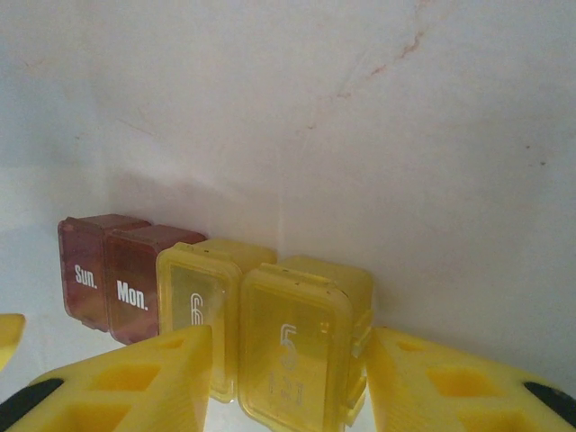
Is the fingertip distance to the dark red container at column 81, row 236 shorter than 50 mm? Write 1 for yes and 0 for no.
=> 0
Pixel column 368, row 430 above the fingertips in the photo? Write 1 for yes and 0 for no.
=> 0
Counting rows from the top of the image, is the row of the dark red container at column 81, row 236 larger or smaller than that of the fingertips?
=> smaller
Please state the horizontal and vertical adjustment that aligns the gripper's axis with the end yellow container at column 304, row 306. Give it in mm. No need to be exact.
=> 3 right, 19 up
